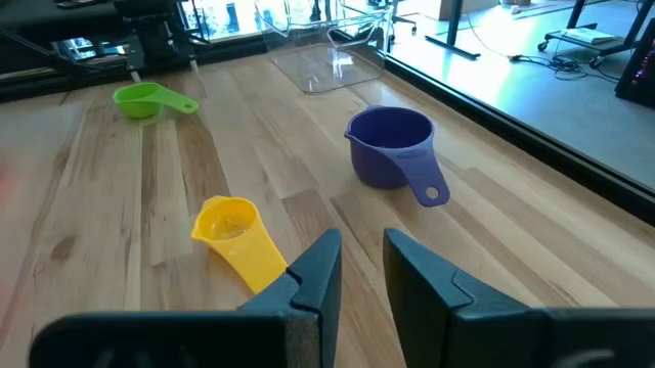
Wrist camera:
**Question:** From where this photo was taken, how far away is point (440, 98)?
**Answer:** About 485 mm

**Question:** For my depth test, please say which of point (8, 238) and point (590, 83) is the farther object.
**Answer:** Point (590, 83)

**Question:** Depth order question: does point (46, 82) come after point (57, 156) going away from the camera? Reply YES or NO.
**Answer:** YES

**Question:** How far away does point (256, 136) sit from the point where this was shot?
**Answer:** About 437 mm

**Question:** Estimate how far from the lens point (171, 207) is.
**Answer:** About 336 mm

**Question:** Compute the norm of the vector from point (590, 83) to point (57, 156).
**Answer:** About 3058 mm

